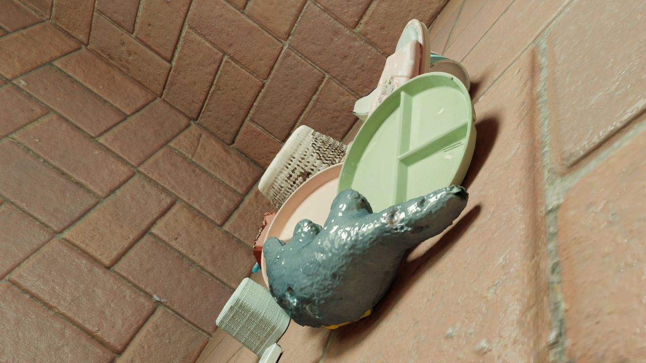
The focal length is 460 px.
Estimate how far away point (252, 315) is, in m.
0.820
